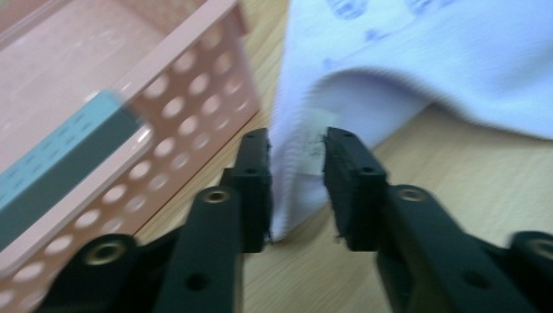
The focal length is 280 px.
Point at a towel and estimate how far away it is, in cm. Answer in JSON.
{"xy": [488, 39], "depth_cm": 13.7}
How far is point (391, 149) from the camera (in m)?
0.153
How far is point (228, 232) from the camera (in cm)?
6.3
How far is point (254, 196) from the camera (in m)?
0.079
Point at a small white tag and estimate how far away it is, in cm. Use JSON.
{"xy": [321, 118], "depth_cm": 12.8}
